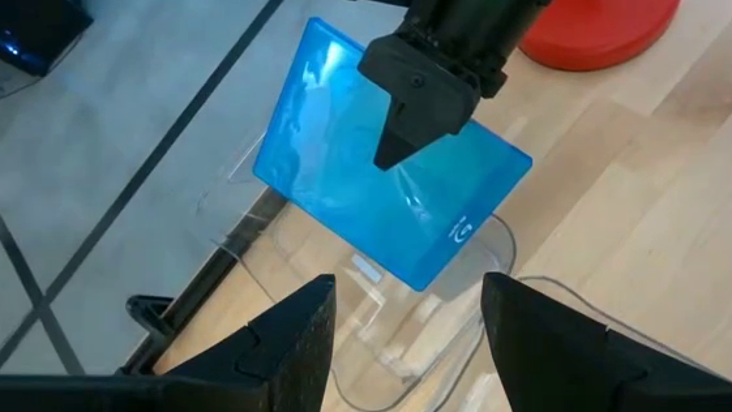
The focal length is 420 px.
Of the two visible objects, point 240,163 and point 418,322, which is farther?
point 240,163

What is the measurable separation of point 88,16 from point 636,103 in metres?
2.510

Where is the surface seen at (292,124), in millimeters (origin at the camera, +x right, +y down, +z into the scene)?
(-54, -60, 312)

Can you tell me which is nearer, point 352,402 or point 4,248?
point 352,402

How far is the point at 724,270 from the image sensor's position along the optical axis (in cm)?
32.6

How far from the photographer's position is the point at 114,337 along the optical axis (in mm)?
1475

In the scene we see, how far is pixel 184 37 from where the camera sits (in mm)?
1815

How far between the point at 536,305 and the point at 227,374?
58 millimetres

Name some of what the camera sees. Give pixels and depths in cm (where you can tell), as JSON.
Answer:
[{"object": "solid blue square jewel case", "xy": [355, 174], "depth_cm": 31.0}, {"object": "clear rectangular plastic bin", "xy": [388, 327]}]

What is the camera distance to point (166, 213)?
1.558 meters

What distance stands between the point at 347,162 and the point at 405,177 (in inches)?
1.72

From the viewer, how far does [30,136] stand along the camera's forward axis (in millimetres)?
1982

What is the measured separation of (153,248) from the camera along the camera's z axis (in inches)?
60.24

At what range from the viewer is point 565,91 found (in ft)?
1.333

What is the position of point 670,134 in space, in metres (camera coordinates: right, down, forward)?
(0.261, -0.061, 0.366)

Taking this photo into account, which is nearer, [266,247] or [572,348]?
[572,348]

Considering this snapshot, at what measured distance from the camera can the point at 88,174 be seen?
1.769m

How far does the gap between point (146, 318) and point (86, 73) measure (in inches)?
78.70
